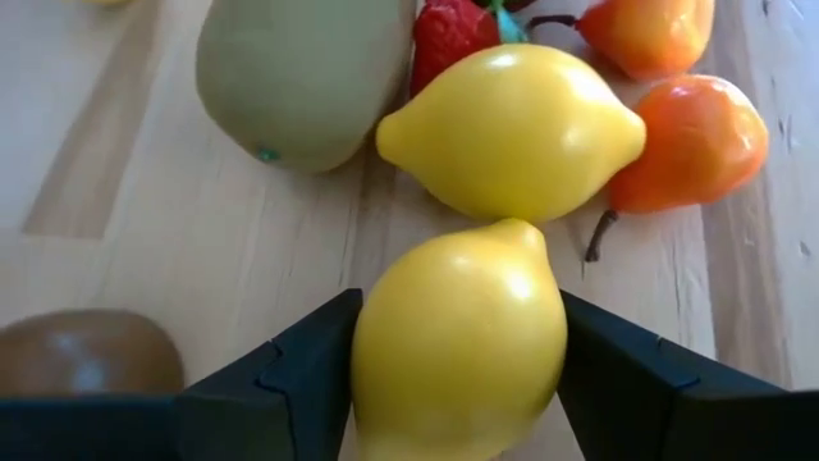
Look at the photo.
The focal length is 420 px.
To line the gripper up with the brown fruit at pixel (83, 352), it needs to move 8.9 cm left.
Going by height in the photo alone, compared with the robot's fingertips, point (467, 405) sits lower.
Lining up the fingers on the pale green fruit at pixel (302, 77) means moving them 3.7 cm left and 5.5 cm up.
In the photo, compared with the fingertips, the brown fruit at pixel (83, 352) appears lower.
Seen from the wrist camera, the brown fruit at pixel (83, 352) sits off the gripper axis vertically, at 0.6 cm down.
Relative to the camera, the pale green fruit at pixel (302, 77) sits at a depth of 9.7 cm.
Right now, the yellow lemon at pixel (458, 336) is 3.9 cm from the gripper tips.
